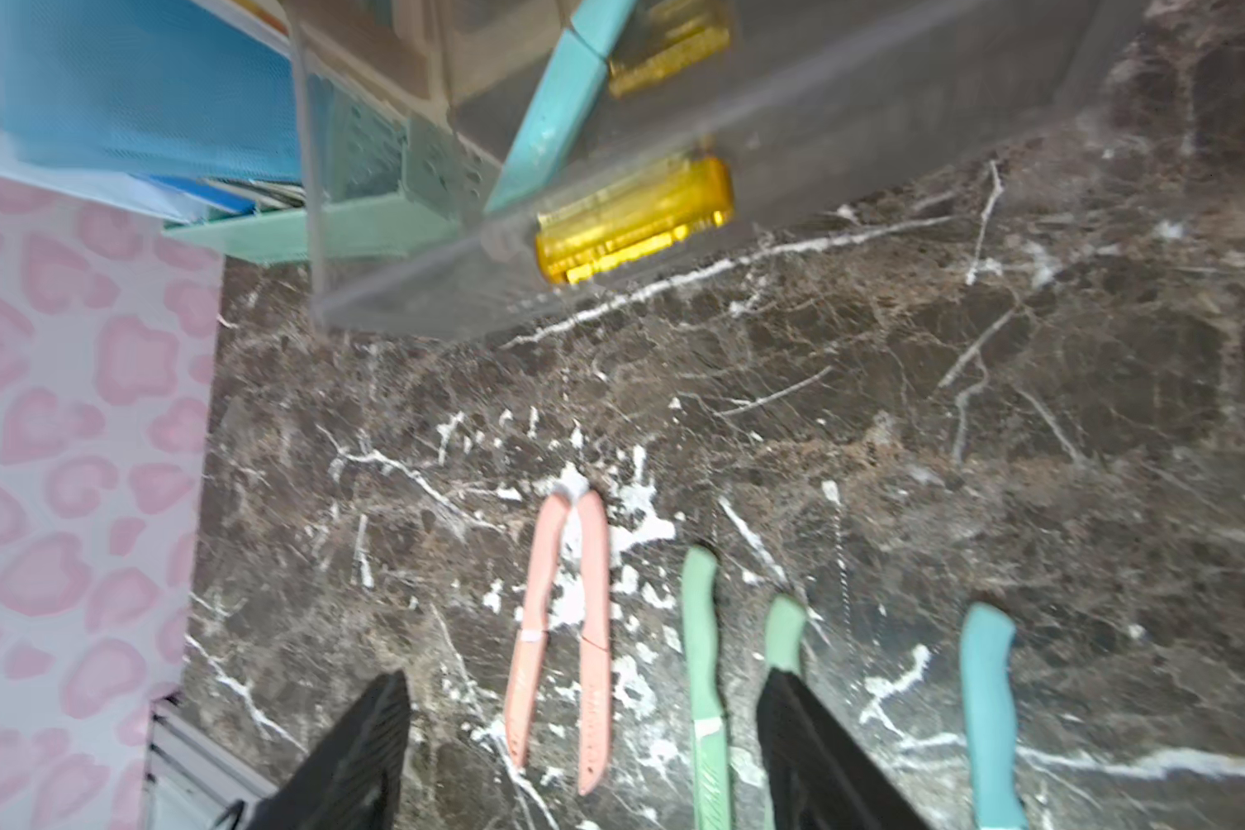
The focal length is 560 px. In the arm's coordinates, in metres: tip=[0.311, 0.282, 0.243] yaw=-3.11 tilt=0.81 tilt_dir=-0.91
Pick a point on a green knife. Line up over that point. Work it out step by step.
Green knife: at (710, 735)
Where the gripper would land: (817, 562)
Error right in the image ~ -0.060 m
Error up in the image ~ -0.089 m
Image right, in the arm's axes = (cos(yaw), sin(yaw)) = (cos(-3.11), sin(-3.11)) = (-1.000, -0.032)
Image up, in the arm's axes = (-sin(yaw), cos(yaw)) = (0.032, -1.000)
Move = error right * image right + error up * image up = -0.060 * (-1.000, -0.032) + (-0.089) * (0.032, -1.000) = (0.057, 0.091) m
Target = tip + move = (0.311, 0.282) + (0.057, 0.091) = (0.368, 0.373) m
Distance to move = sqrt(0.057**2 + 0.091**2) = 0.107 m
Already lined up (within 0.02 m)? 0.107 >= 0.02, so no
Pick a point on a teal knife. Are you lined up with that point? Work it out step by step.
Teal knife: at (990, 632)
Where the gripper would land: (817, 562)
Error right in the image ~ 0.071 m
Error up in the image ~ -0.022 m
Image right, in the arm's axes = (cos(yaw), sin(yaw)) = (cos(-3.11), sin(-3.11)) = (-1.000, -0.032)
Image up, in the arm's axes = (-sin(yaw), cos(yaw)) = (0.032, -1.000)
Move = error right * image right + error up * image up = 0.071 * (-1.000, -0.032) + (-0.022) * (0.032, -1.000) = (-0.072, 0.020) m
Target = tip + move = (0.311, 0.282) + (-0.072, 0.020) = (0.239, 0.302) m
Distance to move = sqrt((-0.072)**2 + 0.020**2) = 0.075 m
Lined up (within 0.02 m)? 0.075 >= 0.02, so no
